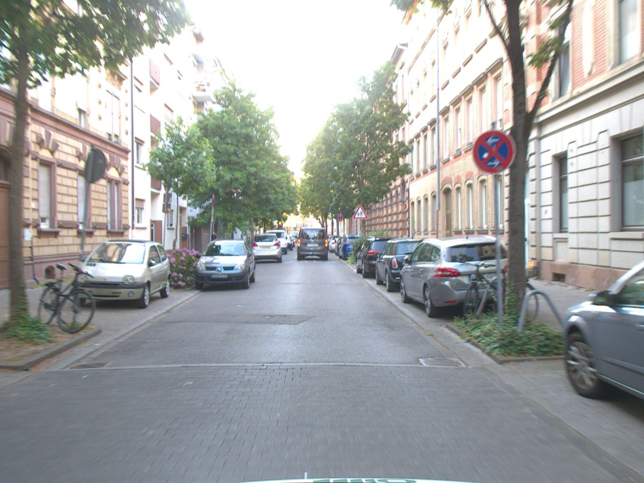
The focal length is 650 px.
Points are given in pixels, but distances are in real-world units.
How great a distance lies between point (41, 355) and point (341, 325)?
5.08m

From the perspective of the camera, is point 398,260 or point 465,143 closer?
point 398,260

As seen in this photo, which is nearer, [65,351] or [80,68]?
[65,351]

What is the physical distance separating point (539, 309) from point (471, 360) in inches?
139

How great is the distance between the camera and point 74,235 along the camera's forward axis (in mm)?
22547

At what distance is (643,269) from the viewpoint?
549cm

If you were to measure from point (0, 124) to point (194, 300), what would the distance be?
259 inches

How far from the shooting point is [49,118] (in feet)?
66.9

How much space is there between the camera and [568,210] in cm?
1767

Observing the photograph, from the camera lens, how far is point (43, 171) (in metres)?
20.5

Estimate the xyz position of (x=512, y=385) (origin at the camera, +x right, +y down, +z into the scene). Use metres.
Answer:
(2.03, 1.46, 6.89)

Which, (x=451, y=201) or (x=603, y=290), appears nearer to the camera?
(x=603, y=290)

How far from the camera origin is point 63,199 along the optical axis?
71.0 feet

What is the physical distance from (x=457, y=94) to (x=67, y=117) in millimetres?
16236

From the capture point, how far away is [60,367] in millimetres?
8331

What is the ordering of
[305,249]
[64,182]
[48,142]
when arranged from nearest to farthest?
[48,142], [64,182], [305,249]

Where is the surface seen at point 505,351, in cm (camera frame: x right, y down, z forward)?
(240, 137, 846)

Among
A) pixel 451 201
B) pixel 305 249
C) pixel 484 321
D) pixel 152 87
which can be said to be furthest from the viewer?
pixel 305 249

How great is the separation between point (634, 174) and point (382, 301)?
6421 millimetres

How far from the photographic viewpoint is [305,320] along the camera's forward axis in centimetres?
1249

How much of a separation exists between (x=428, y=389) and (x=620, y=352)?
6.51ft

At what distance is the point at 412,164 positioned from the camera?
43.1m

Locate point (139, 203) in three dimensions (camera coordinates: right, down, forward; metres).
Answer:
(-8.89, -1.76, 31.69)
